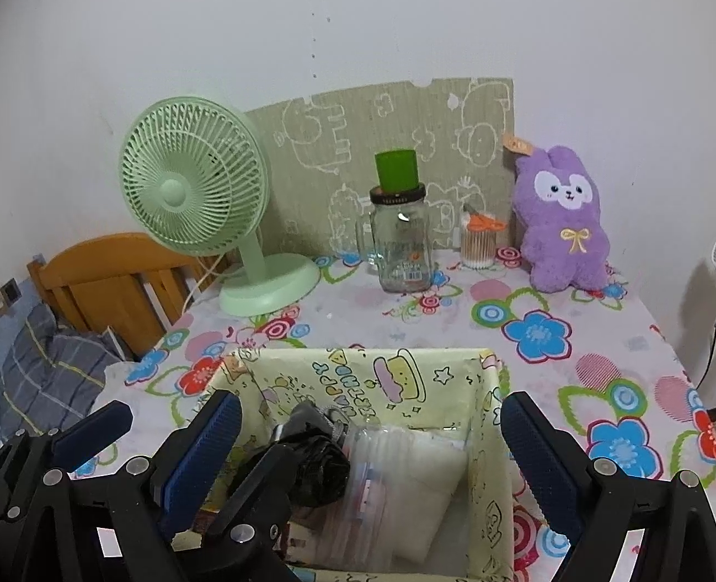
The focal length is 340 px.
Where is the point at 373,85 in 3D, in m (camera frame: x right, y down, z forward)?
(0.021, -0.317, 0.454)

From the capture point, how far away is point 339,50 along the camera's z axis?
430 millimetres

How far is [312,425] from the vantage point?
20.7 centimetres

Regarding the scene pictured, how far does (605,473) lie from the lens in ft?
0.19

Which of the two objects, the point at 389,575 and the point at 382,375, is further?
the point at 382,375

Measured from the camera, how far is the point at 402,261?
0.44 m

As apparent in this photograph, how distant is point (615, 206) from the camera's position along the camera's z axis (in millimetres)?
457

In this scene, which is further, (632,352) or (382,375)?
(632,352)

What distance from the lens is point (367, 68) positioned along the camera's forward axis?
1.447 ft

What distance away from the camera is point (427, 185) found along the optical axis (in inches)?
20.68

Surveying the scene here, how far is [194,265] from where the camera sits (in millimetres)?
647

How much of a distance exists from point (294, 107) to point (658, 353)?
62.1cm

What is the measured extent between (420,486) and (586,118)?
0.56 meters

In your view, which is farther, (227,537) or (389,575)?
(389,575)

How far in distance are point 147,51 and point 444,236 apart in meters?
0.69

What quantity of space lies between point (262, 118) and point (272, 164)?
86 mm

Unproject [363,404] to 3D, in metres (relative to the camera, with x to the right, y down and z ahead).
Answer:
(0.004, 0.085, 0.246)
